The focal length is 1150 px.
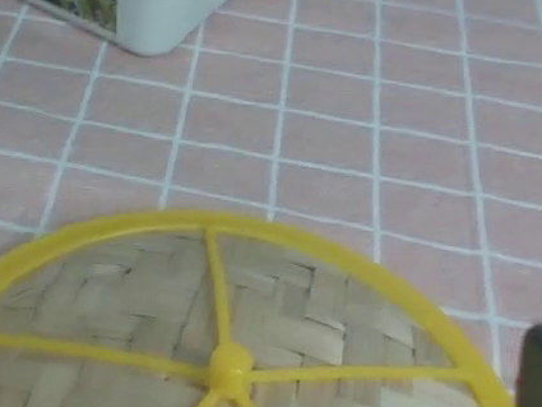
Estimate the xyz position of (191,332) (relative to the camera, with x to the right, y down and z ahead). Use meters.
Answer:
(-0.028, 0.046, 0.413)

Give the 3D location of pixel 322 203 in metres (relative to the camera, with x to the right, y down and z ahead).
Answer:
(0.023, 0.000, 0.531)

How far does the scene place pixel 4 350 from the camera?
1.331ft

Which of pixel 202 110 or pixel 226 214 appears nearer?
pixel 226 214

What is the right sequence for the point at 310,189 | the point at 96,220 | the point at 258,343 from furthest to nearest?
the point at 310,189 → the point at 96,220 → the point at 258,343

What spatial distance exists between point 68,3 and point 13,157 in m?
0.11

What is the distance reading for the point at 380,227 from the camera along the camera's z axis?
0.53m

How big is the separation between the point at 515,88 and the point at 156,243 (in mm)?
252

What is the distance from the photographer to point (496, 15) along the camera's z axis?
26.90 inches

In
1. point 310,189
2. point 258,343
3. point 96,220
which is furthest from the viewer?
point 310,189

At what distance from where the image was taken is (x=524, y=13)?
0.69 m

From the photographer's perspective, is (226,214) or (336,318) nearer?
(336,318)

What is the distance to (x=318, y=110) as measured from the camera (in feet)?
1.92

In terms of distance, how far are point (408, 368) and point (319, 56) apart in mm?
237

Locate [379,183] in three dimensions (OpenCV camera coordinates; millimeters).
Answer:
(50, -10, 550)

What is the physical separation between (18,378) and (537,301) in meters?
0.23

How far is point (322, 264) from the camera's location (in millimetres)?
471

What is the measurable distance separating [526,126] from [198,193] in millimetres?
184

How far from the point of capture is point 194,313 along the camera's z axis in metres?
0.42

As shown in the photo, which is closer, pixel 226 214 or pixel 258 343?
pixel 258 343

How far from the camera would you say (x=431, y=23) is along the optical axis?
0.66 metres

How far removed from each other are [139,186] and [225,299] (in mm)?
109

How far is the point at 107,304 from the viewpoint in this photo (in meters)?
0.42
